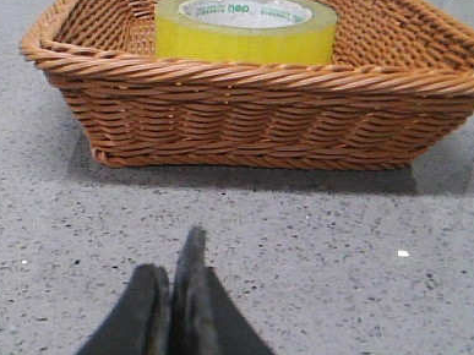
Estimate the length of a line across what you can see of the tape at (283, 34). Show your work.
Real size ≈ 10.2 cm
Opposite edges: (155, 24), (334, 29)
Size in the image = √((334 − 155)² + (29 − 24)²) = 179 px
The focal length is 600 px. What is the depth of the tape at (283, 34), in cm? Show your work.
Distance = focal length × real size ÷ size in the image = 600 × 10.2 ÷ 179 = 34.2 cm
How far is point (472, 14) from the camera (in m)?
0.69
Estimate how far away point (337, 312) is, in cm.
22.2
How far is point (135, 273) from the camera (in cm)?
10.8
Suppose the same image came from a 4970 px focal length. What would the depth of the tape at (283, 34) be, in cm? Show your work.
Distance = focal length × real size ÷ size in the image = 4970 × 10.2 ÷ 179 = 283.2 cm
